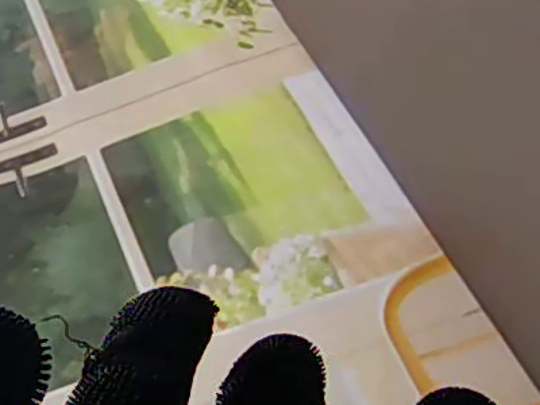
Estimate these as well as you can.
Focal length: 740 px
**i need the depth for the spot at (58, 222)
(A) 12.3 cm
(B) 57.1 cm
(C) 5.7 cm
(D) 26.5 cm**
(B) 57.1 cm

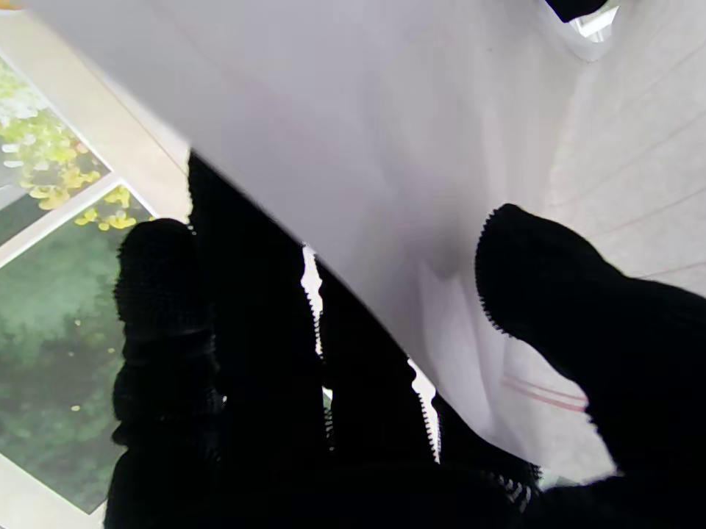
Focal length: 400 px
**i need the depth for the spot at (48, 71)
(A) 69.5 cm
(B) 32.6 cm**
(B) 32.6 cm

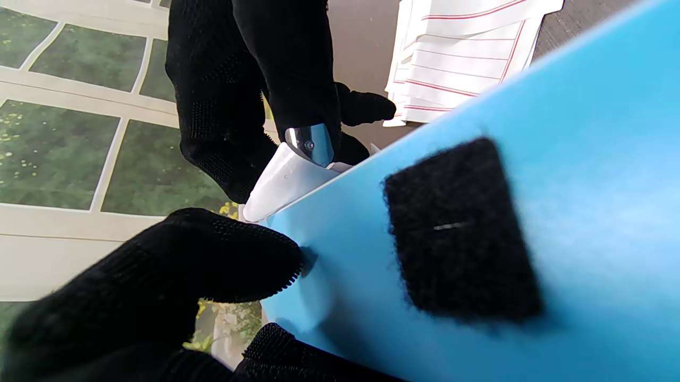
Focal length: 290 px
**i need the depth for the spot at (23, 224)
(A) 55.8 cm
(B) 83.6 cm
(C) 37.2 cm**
(C) 37.2 cm

